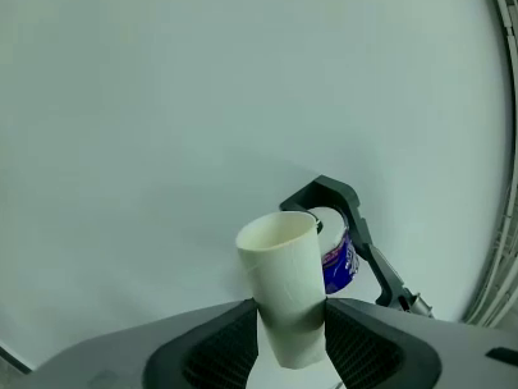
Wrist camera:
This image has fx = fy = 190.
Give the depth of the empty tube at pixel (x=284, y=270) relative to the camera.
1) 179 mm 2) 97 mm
2
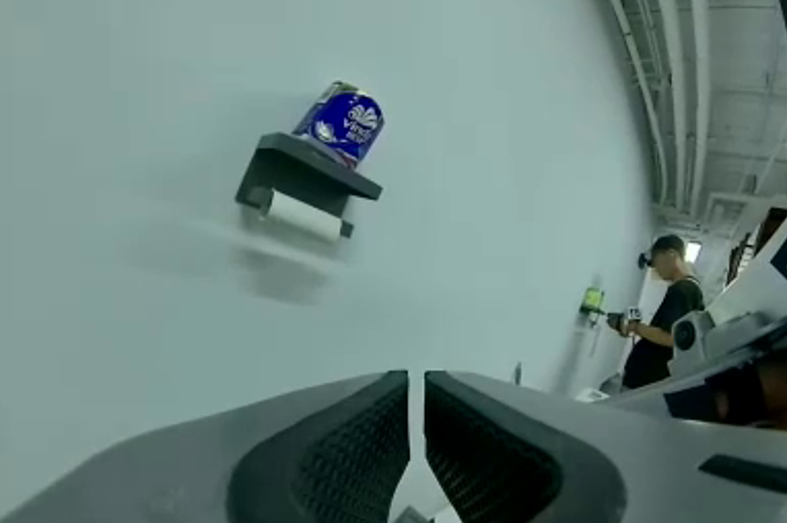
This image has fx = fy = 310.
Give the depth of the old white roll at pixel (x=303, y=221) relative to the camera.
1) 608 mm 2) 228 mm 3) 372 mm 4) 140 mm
3
